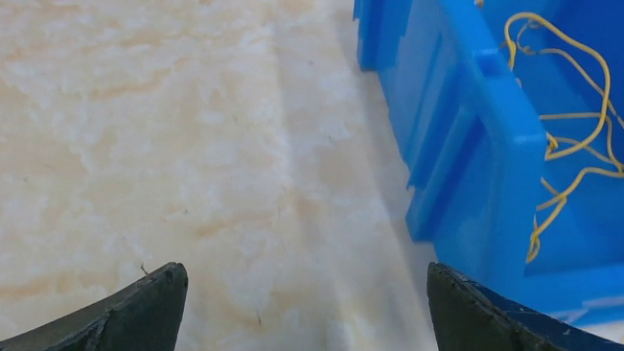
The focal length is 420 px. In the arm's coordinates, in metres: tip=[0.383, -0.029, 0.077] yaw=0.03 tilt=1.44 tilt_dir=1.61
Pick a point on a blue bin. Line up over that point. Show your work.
Blue bin: at (615, 269)
Going straight down, the gripper lands at: (310, 329)
Offset right in the image ≈ 0.118 m
Offset up in the image ≈ 0.004 m
Image right, in the arm's axes = (cos(yaw), sin(yaw)) = (cos(0.03), sin(0.03)) = (1.000, 0.030)
Image up, in the arm's axes = (-sin(yaw), cos(yaw)) = (-0.030, 1.000)
Move = offset right × image right + offset up × image up = 0.118 × (1.000, 0.030) + 0.004 × (-0.030, 1.000) = (0.118, 0.008) m
New position = tip + move = (0.383, -0.029) + (0.118, 0.008) = (0.501, -0.021) m
Distance to move = √(0.118² + 0.008²) = 0.118 m
Already lined up (within 0.02 m)? 0.118 ≥ 0.02, so no
